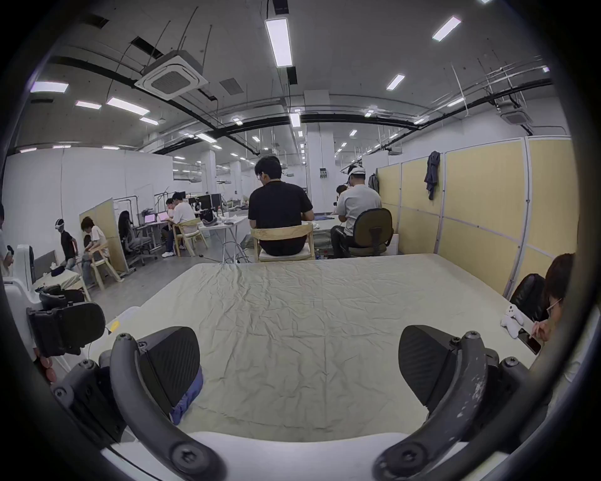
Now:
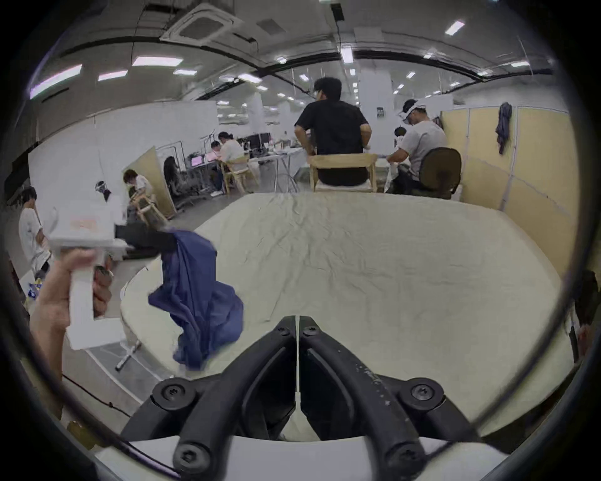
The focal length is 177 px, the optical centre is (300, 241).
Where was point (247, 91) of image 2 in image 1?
[203, 149]
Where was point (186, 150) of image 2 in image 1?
[140, 205]
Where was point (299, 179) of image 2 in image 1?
[245, 245]
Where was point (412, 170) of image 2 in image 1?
[347, 231]
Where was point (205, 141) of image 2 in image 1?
[159, 198]
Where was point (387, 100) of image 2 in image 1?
[330, 160]
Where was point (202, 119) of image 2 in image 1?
[158, 174]
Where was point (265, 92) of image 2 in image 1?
[219, 151]
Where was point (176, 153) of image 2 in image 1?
[131, 208]
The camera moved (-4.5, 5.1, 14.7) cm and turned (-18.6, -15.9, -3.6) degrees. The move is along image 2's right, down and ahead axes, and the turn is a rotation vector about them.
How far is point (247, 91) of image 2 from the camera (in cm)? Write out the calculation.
Same point in image 1: (203, 149)
Lens distortion: too large to triangulate
Estimated depth ≈ 553.9 cm
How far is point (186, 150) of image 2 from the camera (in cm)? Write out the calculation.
Same point in image 1: (140, 205)
Lens distortion: too large to triangulate
Estimated depth ≈ 385.5 cm
